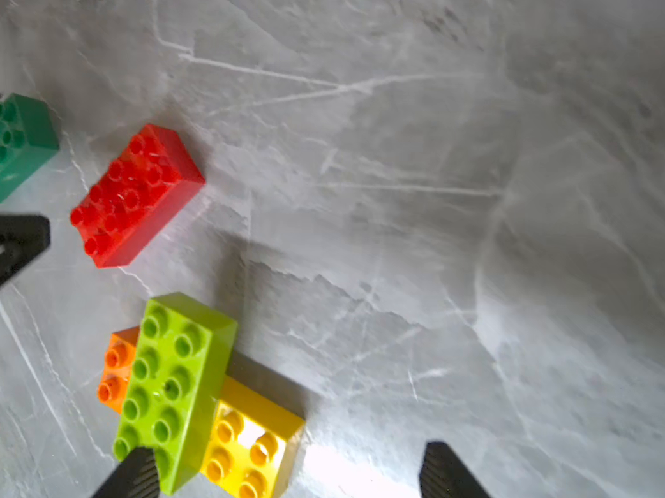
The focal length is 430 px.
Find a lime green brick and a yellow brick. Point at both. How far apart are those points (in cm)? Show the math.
Lime green brick: at (184, 346), depth ≈ 16.0 cm
Yellow brick: at (256, 431), depth ≈ 16.9 cm
Offset in the image plane ≈ 4.2 cm
Depth offset = 16.9 - 16.0 = 0.9 cm
Total distance = sqrt(offset in the image plane^2 + depth offset^2) = sqrt(4.2^2 + 0.9^2) = 4.3 cm
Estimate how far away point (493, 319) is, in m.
0.15
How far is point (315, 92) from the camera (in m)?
0.18
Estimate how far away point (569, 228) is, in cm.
14.0
